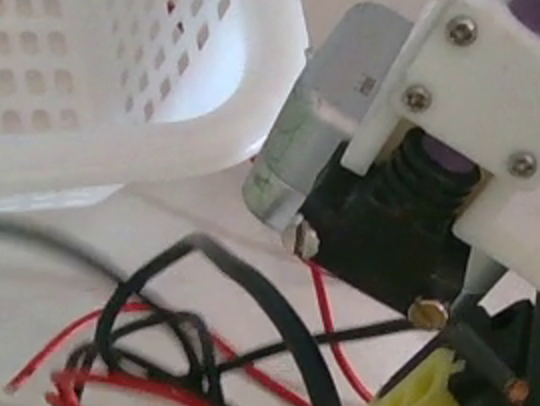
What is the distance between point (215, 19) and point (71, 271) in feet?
0.330

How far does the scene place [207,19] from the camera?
8.76 inches

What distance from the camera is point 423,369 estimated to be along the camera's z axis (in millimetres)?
171

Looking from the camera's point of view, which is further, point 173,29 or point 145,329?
point 145,329

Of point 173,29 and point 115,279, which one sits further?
point 115,279

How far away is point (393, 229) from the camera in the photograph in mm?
103

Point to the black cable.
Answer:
(301, 353)

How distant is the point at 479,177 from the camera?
0.097 meters

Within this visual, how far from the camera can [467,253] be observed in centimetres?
10.2

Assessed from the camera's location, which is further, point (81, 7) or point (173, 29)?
point (81, 7)

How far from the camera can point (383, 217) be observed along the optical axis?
0.102m

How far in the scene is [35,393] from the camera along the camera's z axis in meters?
0.248

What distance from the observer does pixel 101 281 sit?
268 millimetres

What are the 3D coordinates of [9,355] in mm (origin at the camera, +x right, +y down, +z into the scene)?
(-82, 48, 251)

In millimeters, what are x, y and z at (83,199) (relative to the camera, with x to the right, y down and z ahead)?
(-60, -1, 263)

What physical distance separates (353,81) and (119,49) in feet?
0.623

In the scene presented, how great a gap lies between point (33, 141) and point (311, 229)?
86mm

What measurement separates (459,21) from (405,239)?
0.030m
